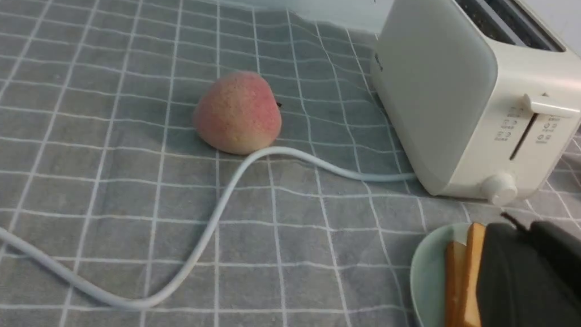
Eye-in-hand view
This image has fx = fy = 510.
width of the fuzzy pink peach in scene - 7.3 centimetres
3D dist the fuzzy pink peach located at (x=235, y=118) to the plate located at (x=429, y=257) - 20.0 centimetres
